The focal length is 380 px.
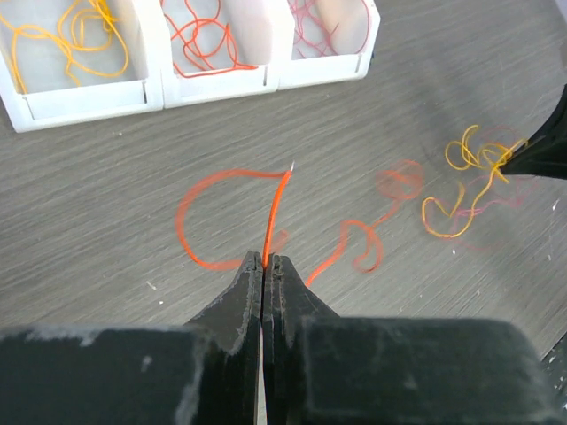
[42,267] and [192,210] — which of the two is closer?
[42,267]

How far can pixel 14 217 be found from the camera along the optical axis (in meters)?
0.311

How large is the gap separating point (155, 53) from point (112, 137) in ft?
0.298

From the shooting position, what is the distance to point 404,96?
51.5 centimetres

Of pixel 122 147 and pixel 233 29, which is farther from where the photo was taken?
pixel 233 29

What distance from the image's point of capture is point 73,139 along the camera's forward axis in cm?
34.1

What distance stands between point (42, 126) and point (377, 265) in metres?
0.360

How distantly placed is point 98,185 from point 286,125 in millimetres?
207

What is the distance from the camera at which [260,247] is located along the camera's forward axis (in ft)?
1.283

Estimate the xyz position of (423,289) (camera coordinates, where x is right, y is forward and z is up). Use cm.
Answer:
(16.7, 46.1, -9.2)

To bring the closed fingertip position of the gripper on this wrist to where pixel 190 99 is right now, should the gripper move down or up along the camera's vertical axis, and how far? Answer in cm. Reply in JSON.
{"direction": "up", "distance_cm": 12.5}

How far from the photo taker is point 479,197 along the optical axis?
1.748 feet

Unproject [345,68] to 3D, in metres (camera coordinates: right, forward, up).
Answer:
(0.070, 0.434, 0.163)

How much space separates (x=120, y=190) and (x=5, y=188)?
0.293 feet

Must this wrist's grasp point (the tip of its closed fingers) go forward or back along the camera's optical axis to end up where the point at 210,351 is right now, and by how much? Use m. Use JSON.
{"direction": "back", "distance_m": 0.114}

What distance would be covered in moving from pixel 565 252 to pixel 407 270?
307mm

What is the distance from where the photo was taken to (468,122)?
555 mm

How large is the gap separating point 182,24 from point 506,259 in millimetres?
507

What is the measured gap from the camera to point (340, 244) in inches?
16.87

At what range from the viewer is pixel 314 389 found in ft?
0.104

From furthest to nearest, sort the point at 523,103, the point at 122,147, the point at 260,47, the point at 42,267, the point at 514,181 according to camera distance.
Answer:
1. the point at 523,103
2. the point at 514,181
3. the point at 260,47
4. the point at 122,147
5. the point at 42,267

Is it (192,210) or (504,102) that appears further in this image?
(504,102)

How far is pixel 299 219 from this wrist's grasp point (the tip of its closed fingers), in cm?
26.7

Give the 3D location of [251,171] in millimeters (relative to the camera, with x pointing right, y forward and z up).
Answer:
(-34, 404, 43)

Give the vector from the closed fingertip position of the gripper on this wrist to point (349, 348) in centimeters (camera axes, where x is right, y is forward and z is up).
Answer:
(1.2, -11.7, 0.7)

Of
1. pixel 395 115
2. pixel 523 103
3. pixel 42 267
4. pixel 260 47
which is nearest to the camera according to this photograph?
pixel 42 267

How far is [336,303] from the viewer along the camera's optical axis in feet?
1.351
